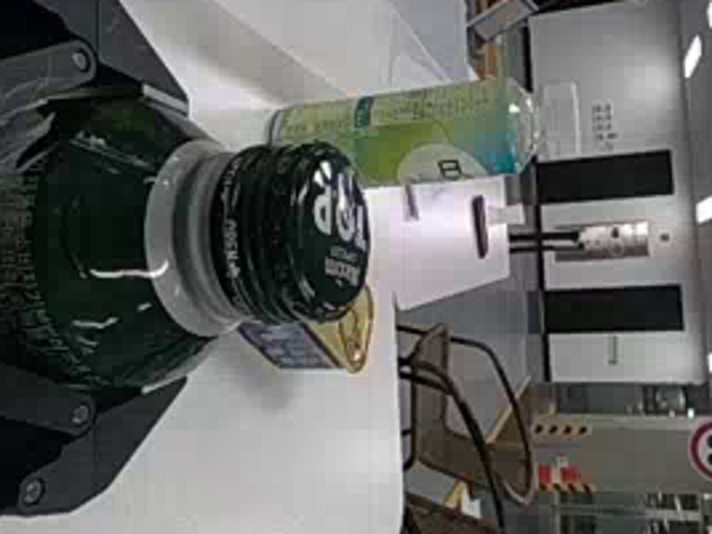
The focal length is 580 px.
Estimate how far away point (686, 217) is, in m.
10.025
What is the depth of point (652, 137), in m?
10.277
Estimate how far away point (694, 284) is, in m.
9.935
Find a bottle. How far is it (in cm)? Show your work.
Position in the image: (454, 132)
Edge pixels: (401, 94), (410, 179)
Span in pixels = sqrt((410 - 401)**2 + (179 - 94)**2) = 85 px
Physical span ~ 4.8 cm
Distance = focal length * physical span / span in pixels = 580 * 4.8 / 85 = 32.8 cm
